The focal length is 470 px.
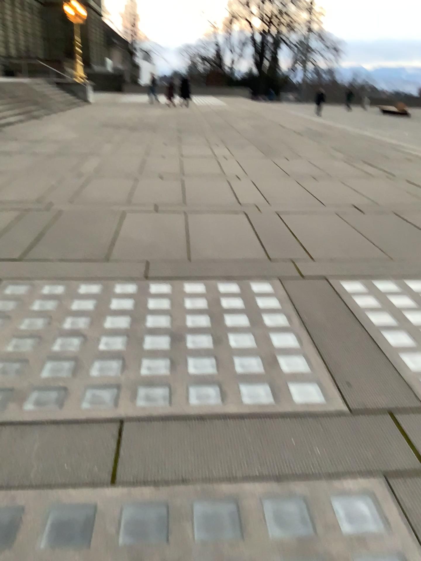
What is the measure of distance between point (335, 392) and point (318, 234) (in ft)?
8.64

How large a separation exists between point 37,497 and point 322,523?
3.51 ft

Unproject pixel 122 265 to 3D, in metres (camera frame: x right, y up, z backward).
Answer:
(-0.74, 0.08, -3.96)

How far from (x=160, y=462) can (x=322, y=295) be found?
1.99 meters

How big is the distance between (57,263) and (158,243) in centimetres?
98

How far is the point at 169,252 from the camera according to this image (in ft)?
14.1

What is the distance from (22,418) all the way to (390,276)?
119 inches

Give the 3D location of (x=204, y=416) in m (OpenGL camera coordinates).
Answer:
(-0.03, -0.67, -2.21)

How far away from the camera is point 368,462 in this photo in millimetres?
1997

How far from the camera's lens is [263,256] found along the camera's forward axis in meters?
4.28

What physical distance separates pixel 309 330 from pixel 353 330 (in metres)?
0.30

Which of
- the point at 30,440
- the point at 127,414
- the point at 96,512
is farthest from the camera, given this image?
the point at 127,414

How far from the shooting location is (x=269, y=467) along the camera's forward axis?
1962 millimetres

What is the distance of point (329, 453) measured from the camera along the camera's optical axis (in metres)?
2.04

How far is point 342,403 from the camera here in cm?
235

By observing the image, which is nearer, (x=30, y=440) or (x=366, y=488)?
(x=366, y=488)

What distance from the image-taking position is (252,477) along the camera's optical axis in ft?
6.26

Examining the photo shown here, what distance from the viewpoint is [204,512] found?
5.71 feet

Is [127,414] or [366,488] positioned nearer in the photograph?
[366,488]

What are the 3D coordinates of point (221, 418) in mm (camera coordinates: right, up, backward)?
(56, -679, -2203)

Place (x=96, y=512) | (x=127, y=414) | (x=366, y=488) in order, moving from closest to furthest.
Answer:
(x=96, y=512) < (x=366, y=488) < (x=127, y=414)

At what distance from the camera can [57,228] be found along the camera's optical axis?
15.7 ft
